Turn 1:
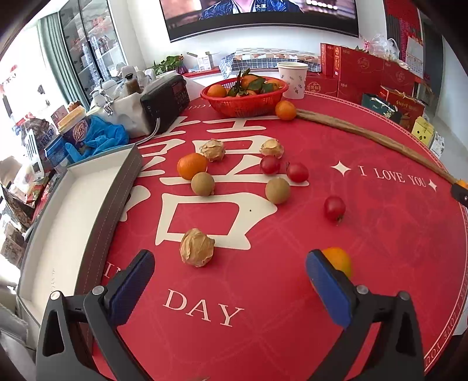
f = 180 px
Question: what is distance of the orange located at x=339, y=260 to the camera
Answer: 101 mm

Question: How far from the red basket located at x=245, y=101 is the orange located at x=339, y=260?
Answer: 261 mm

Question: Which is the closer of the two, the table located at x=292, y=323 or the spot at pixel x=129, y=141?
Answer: The table located at x=292, y=323

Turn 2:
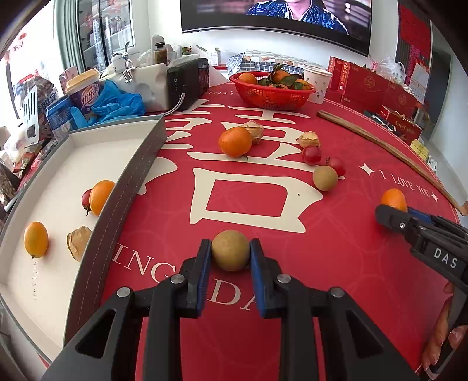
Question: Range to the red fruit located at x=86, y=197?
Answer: 137 mm

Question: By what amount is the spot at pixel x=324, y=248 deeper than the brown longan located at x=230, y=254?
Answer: 21 mm

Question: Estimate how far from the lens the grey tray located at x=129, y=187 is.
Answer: 149 mm

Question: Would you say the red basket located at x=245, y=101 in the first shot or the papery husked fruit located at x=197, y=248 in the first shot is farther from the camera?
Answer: The red basket

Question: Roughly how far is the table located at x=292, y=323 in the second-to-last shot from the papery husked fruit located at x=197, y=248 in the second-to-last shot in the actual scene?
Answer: 95 mm

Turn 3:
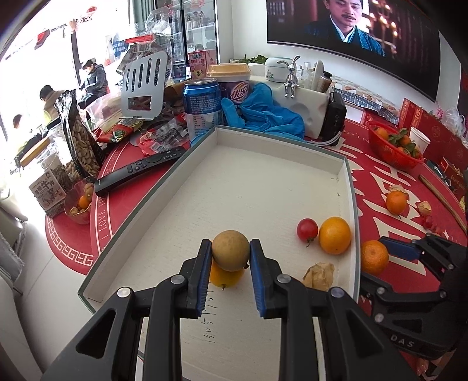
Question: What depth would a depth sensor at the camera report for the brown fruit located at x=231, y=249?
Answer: 106 mm

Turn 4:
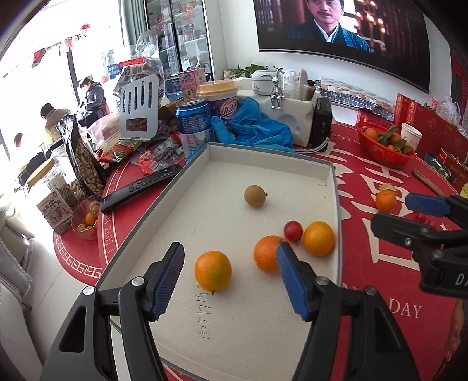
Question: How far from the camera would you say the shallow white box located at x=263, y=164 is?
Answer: 284 mm

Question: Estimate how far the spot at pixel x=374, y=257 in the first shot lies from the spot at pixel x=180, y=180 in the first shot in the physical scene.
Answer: 234 mm

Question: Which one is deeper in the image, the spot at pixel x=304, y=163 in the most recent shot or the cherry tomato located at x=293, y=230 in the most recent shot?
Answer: The spot at pixel x=304, y=163 in the most recent shot

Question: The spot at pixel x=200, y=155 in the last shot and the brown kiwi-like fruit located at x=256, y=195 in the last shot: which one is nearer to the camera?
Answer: The brown kiwi-like fruit located at x=256, y=195 in the last shot

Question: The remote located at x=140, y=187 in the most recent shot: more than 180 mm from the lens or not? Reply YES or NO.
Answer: YES

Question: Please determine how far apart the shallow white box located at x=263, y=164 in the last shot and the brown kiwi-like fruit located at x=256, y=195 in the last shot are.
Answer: 90 mm

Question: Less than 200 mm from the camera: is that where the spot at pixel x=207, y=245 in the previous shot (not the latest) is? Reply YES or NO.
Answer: YES

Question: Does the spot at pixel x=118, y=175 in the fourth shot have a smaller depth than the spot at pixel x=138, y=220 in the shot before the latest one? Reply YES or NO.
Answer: NO

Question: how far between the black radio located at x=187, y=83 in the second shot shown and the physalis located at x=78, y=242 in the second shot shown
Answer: 293 mm

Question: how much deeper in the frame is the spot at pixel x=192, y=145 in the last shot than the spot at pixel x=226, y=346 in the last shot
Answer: 183 mm

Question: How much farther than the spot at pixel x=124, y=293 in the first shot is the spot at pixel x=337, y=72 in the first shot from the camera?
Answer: 840 mm

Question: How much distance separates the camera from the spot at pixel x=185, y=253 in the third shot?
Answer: 162 mm

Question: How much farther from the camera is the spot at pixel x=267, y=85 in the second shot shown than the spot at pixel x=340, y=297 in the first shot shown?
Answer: 202 mm

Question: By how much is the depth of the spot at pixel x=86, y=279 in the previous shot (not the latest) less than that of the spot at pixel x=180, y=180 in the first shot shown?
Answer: 116 mm

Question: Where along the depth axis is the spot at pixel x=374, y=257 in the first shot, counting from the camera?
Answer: 119 mm

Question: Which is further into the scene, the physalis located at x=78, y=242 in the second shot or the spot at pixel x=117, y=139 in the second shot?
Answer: The spot at pixel x=117, y=139 in the second shot

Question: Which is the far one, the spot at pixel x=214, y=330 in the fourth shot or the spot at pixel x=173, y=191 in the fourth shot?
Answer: The spot at pixel x=173, y=191 in the fourth shot

